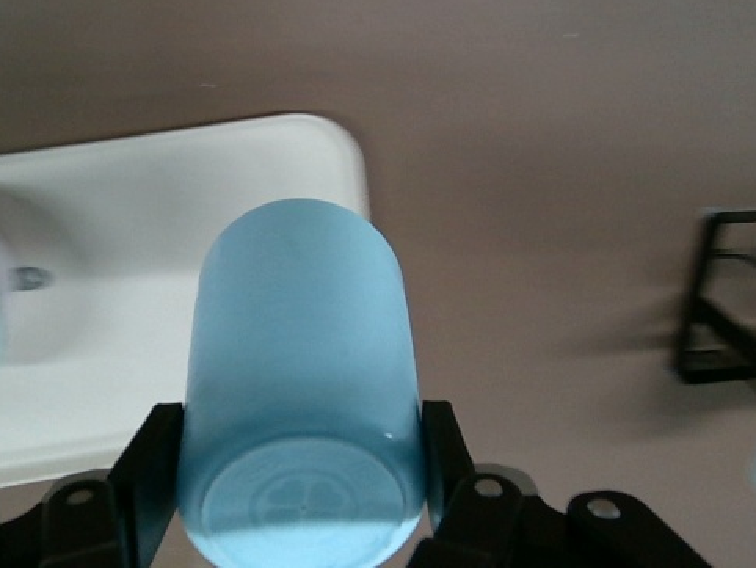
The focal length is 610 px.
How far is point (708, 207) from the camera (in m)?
0.393
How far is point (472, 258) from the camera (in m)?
0.386
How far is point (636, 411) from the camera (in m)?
0.453
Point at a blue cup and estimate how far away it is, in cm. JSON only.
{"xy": [298, 349], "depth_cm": 14.1}
